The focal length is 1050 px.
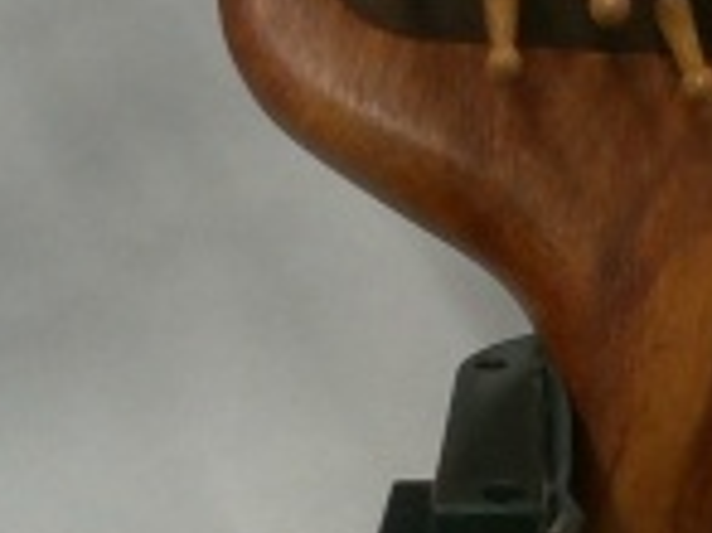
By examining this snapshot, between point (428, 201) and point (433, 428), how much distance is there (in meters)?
0.134

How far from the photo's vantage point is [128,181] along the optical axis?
0.246 meters

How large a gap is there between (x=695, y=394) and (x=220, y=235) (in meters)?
0.170

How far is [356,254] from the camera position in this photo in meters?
0.234

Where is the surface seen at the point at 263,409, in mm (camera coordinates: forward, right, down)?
(216, -18, 29)

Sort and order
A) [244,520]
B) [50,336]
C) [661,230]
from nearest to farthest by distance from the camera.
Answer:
[661,230]
[244,520]
[50,336]

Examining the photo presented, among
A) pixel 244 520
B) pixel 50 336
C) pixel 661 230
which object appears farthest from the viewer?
pixel 50 336

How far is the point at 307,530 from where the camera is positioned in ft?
0.667

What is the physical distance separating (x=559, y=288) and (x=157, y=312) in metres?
0.158

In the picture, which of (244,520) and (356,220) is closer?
(244,520)

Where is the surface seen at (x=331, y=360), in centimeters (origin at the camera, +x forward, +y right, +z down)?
(22.1, -0.4, 2.0)

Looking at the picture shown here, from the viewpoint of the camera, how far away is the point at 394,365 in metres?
0.220

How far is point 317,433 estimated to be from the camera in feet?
0.700

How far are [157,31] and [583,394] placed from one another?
208 millimetres

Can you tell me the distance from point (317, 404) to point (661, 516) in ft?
0.468

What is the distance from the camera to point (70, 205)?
0.243 m

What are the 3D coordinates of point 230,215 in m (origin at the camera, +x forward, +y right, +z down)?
(0.241, -0.026, -0.011)

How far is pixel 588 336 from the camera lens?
0.263 ft

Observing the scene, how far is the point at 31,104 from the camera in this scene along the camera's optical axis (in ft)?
0.845

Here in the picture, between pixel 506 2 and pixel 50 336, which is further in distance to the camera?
pixel 50 336

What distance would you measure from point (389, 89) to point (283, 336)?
5.68 inches

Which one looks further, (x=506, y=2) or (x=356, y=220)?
(x=356, y=220)

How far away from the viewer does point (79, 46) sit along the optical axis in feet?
0.873
